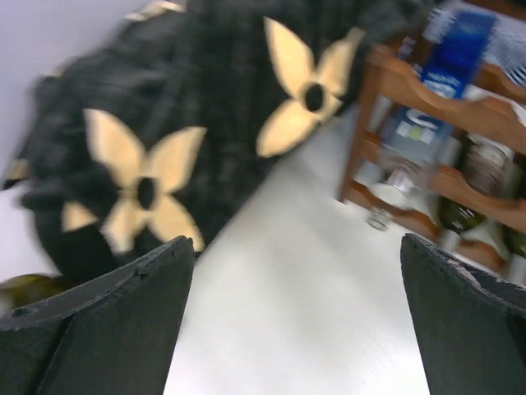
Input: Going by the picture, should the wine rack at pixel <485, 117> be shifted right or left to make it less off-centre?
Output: left
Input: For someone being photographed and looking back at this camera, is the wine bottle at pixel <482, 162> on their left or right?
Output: left
